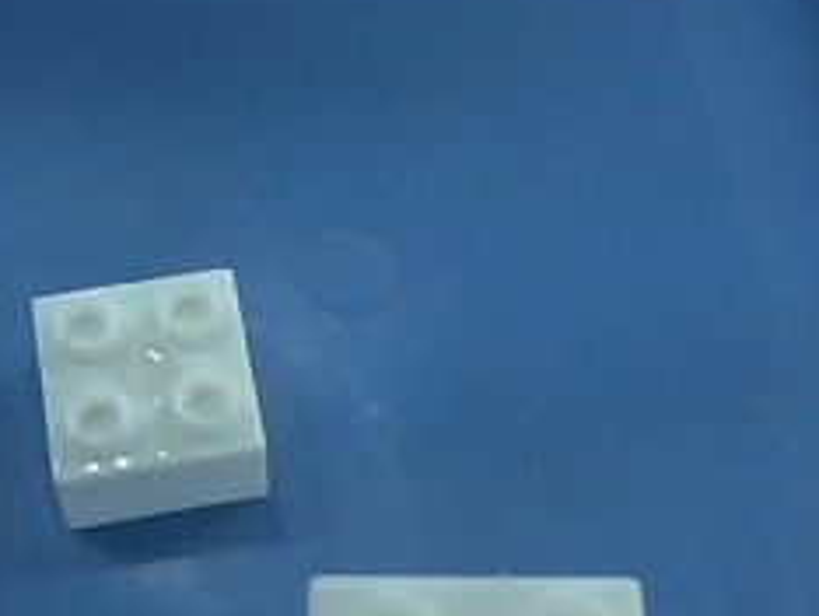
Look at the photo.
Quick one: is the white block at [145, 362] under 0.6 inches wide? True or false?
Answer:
False.
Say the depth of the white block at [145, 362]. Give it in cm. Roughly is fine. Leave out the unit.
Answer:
22
